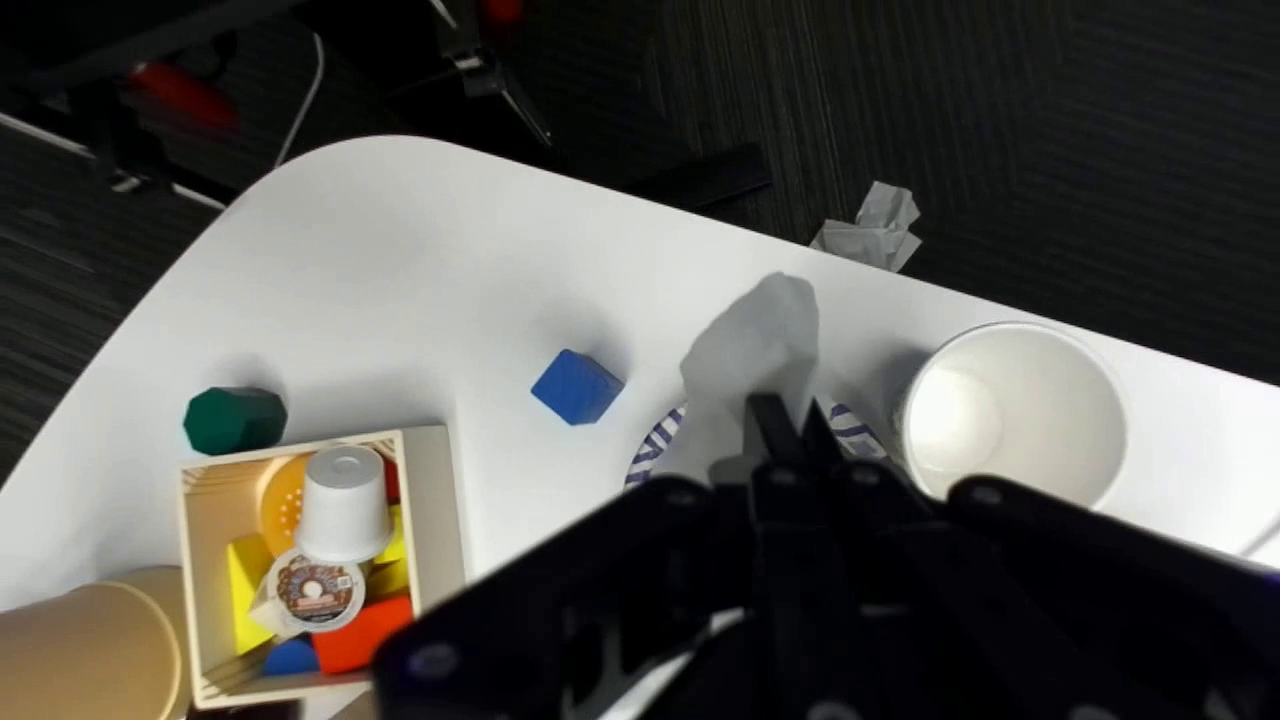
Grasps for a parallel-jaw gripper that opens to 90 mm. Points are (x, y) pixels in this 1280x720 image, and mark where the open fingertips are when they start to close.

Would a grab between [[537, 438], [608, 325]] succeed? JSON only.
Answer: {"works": true}

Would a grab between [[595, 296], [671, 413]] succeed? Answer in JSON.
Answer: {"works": false, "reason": "misses"}

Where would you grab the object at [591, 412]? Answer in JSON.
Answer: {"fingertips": [[545, 358], [616, 418]]}

